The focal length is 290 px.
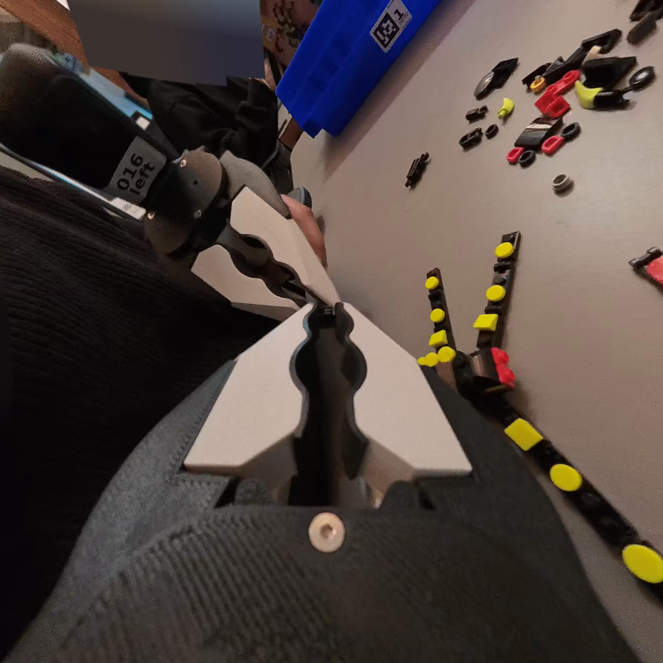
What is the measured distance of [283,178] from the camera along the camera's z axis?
0.895 m

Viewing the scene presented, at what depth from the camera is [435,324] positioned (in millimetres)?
169

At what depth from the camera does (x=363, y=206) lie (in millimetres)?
303

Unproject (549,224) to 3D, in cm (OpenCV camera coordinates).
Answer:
(10.6, -5.2, 14.3)

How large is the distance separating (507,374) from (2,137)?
23.2 centimetres

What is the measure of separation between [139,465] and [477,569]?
6.7 cm

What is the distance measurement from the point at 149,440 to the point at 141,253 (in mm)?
262

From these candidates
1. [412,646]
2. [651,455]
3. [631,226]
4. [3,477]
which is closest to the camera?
[412,646]

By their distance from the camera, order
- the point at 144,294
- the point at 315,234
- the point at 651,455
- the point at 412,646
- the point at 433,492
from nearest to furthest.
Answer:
the point at 412,646
the point at 433,492
the point at 651,455
the point at 315,234
the point at 144,294

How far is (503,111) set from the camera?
187mm

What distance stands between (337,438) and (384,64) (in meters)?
0.449

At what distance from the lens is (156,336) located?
23.1 centimetres

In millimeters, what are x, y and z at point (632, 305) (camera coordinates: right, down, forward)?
(110, -10, 109)

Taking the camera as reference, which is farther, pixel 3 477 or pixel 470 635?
pixel 3 477

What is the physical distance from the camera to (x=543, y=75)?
0.547 ft

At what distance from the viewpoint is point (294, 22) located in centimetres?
39.8

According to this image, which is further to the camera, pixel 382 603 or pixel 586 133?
pixel 586 133

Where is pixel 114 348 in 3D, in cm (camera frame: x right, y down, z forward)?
(-14.9, 1.1, 20.0)

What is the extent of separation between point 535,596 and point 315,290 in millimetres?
137

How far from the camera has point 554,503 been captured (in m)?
0.106

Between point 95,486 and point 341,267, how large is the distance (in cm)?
24.1

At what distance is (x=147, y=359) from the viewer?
21.5 centimetres
